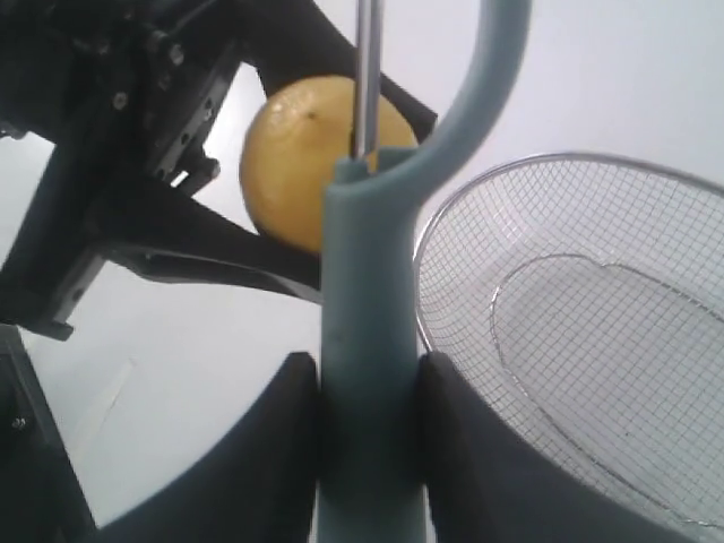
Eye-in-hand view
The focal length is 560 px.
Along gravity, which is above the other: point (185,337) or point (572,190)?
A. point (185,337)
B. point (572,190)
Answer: B. point (572,190)
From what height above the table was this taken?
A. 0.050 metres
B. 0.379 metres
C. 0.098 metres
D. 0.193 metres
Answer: B. 0.379 metres
